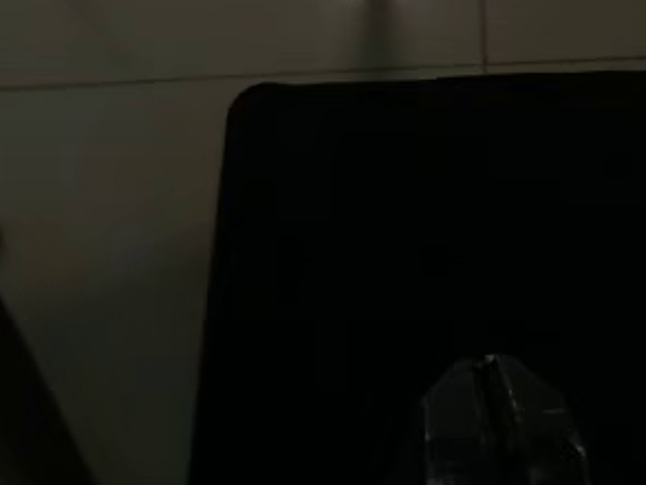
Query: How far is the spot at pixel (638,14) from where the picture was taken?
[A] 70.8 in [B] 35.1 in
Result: [B] 35.1 in
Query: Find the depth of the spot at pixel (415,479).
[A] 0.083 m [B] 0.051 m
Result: [A] 0.083 m
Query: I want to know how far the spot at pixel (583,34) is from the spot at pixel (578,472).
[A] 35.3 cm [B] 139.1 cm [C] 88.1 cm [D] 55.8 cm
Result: [C] 88.1 cm
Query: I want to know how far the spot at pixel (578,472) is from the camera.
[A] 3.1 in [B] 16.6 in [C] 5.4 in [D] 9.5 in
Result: [A] 3.1 in
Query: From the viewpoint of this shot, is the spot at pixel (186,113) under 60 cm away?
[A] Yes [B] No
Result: [B] No
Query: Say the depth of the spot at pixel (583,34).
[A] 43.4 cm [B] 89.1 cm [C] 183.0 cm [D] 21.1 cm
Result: [B] 89.1 cm
